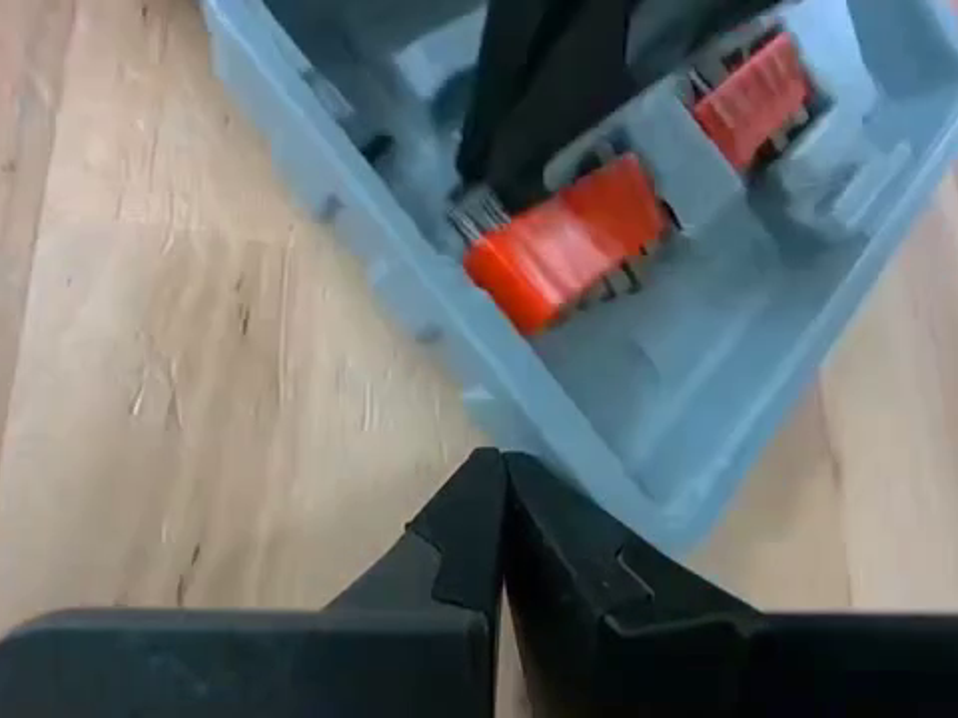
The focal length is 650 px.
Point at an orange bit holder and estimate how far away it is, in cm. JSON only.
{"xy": [539, 260], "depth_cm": 10.9}
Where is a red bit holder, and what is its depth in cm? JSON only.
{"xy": [747, 108], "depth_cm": 13.3}
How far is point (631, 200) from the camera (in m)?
0.120
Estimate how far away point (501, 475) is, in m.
0.093
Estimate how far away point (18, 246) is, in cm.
9.7
